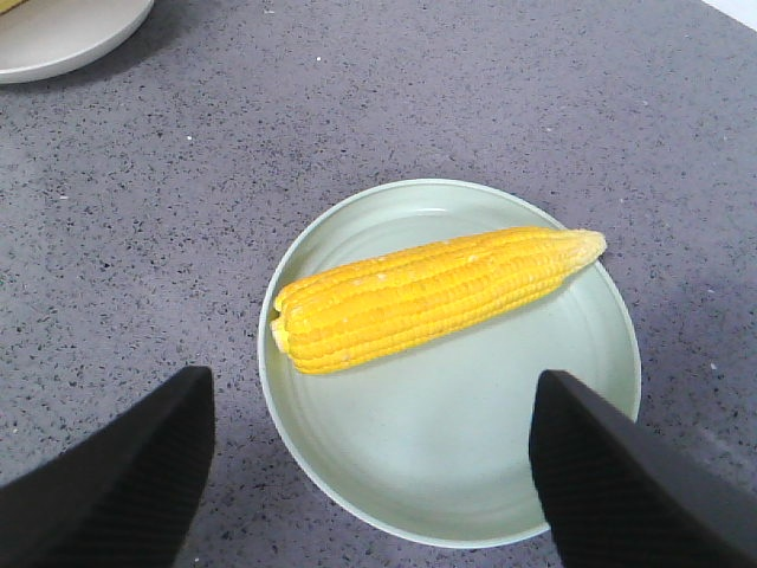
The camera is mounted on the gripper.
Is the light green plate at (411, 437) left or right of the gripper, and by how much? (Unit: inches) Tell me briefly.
Around 0.7 in to the right.
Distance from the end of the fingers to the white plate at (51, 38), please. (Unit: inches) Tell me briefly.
approx 15.2 in
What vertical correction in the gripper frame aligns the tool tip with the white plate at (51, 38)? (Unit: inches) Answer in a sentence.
The gripper's vertical error to the white plate at (51, 38), expressed in its own frame, is 2.7 in up.
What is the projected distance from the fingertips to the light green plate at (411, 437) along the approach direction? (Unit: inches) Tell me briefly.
Around 5.3 in to go.
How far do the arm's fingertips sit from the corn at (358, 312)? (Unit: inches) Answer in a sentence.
The fingertips are 6.0 in from the corn at (358, 312).
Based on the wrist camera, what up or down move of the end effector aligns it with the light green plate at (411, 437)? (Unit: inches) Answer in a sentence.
I'd say 4.4 in down.
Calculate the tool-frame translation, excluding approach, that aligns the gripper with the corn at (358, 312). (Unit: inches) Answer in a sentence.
Aligning the claw with the corn at (358, 312) in the gripper frame takes 0.3 in to the left and 1.9 in down.
